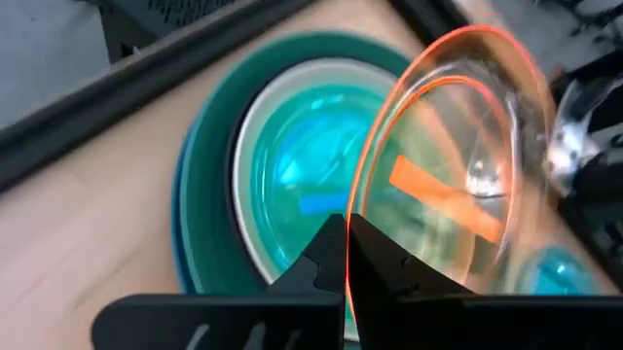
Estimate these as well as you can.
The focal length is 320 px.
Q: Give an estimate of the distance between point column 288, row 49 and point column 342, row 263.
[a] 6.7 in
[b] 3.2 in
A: a
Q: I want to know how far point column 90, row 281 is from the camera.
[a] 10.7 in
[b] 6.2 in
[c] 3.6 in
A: b
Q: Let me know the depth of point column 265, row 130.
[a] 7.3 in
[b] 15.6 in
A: a
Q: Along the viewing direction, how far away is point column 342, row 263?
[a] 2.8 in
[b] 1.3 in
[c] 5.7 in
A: a
